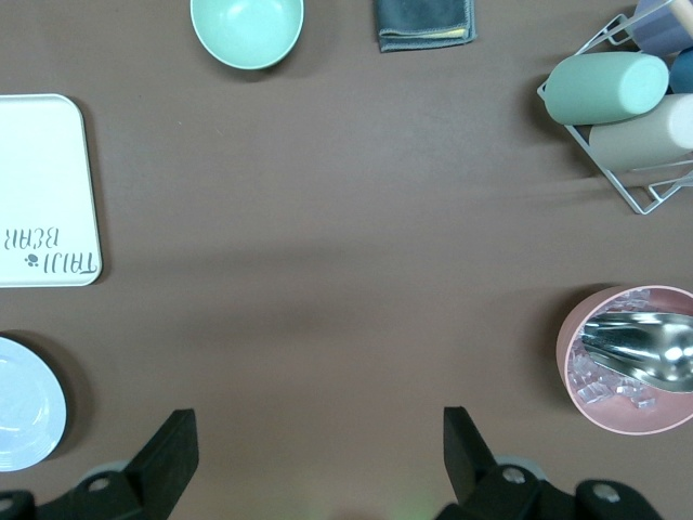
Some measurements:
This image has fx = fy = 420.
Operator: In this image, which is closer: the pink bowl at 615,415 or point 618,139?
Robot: point 618,139
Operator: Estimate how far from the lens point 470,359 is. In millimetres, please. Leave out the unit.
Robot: 616
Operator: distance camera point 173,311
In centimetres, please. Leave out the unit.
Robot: 61.7
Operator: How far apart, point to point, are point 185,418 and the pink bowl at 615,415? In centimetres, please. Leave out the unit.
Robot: 60.8
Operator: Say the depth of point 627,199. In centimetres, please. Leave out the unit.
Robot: 56.1
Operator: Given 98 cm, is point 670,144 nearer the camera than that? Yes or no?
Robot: yes
